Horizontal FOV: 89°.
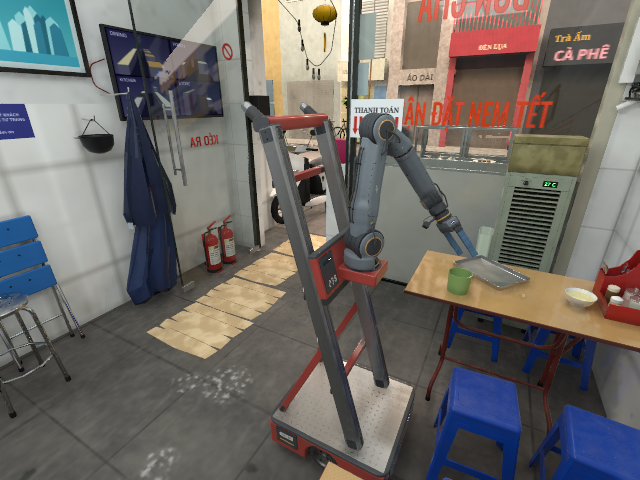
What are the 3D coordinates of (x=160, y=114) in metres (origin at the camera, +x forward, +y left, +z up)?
(2.680, 1.314, 1.034)

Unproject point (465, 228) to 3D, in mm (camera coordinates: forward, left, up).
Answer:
(2656, -1187, 94)

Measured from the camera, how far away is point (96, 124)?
2389 mm

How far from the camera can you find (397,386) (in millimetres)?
1744

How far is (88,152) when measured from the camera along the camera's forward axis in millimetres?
2375

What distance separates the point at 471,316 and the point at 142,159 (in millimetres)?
2873

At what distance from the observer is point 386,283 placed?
312.9 cm

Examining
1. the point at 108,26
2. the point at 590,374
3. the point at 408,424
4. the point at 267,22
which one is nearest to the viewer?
the point at 408,424

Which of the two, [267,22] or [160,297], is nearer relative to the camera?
[160,297]

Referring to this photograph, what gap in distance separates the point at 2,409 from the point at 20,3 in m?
2.339

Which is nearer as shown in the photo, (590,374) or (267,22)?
(590,374)

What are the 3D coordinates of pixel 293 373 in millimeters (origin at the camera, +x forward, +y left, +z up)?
(2082, 170, -854)

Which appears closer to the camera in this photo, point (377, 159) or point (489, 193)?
point (377, 159)

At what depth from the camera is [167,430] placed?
1.719 m

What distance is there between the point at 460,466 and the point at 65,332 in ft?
9.020

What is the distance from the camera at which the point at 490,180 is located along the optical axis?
2.452 meters

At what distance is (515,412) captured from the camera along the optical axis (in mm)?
1298

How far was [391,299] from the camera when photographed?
2871 millimetres

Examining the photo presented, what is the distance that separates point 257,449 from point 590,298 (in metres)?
1.741

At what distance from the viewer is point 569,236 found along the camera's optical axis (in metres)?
2.308

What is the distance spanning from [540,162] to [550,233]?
463mm

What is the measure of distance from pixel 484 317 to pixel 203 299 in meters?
2.329

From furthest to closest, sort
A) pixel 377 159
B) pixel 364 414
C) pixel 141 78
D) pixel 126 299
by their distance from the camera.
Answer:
pixel 126 299
pixel 141 78
pixel 364 414
pixel 377 159
